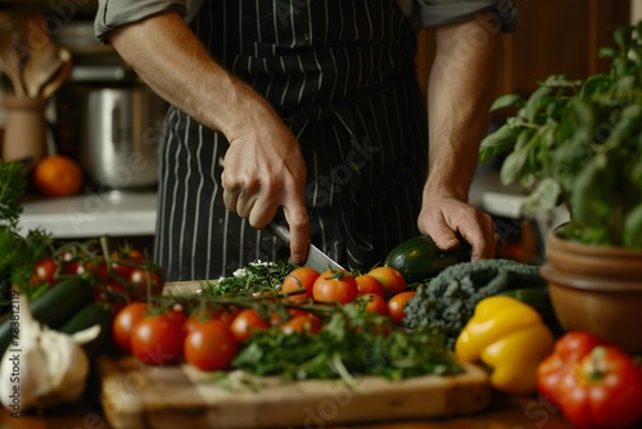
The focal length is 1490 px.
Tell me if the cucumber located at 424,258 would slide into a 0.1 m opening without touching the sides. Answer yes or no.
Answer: Yes
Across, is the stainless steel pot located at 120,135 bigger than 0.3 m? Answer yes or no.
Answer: No
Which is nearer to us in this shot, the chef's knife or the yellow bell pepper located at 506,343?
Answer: The yellow bell pepper
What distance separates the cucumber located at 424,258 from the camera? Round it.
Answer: 1.6 m
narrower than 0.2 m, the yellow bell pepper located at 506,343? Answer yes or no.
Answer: Yes
